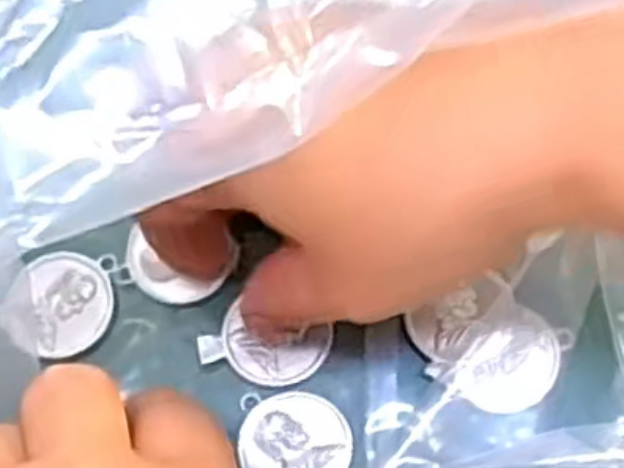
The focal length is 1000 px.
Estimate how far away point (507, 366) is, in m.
0.264
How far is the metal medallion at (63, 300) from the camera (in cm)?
27.0
